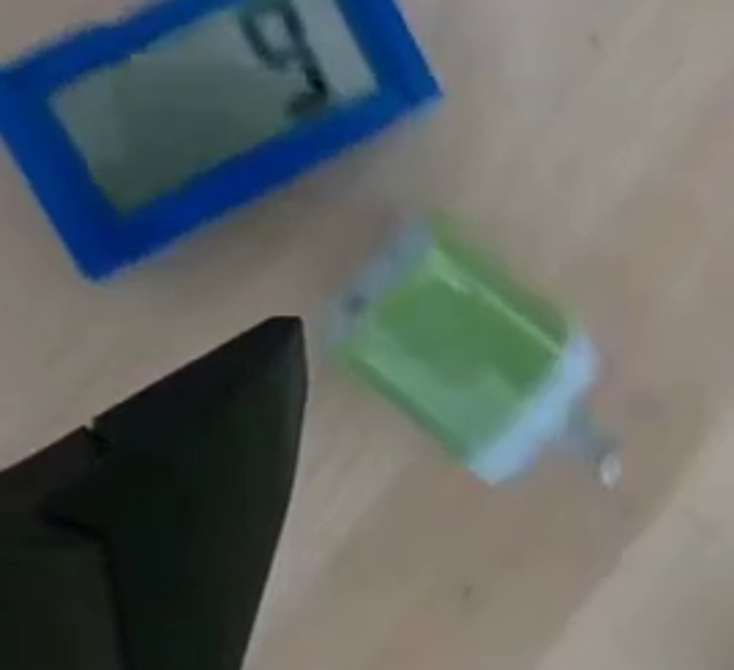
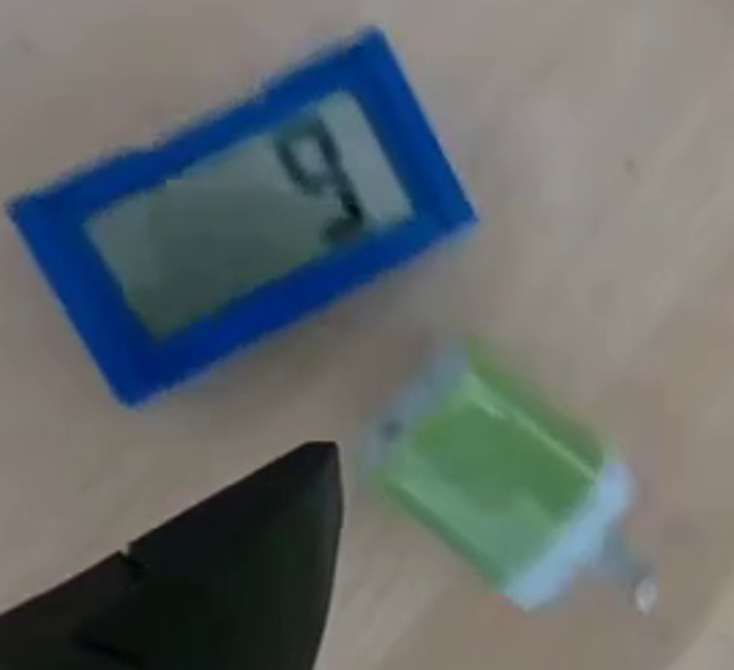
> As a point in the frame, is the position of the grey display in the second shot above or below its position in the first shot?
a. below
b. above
a.
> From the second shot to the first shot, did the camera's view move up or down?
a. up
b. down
b.
